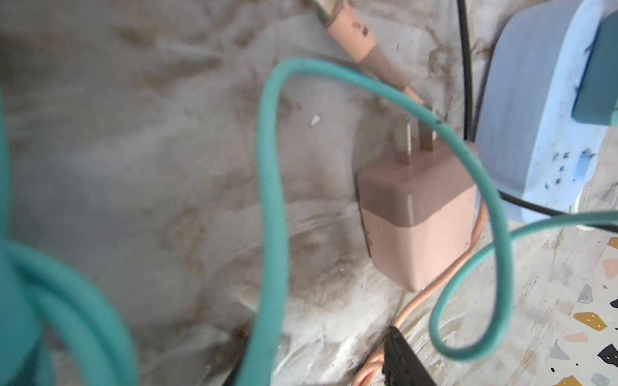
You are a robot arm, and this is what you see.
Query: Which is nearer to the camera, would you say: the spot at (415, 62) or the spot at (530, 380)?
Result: the spot at (415, 62)
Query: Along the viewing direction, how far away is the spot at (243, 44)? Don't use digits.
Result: seven centimetres
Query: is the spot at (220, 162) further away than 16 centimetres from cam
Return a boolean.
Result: false
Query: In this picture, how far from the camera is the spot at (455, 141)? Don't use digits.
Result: seven centimetres
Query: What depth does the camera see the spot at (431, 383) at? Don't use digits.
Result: six centimetres
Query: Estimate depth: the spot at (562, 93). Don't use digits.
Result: ten centimetres
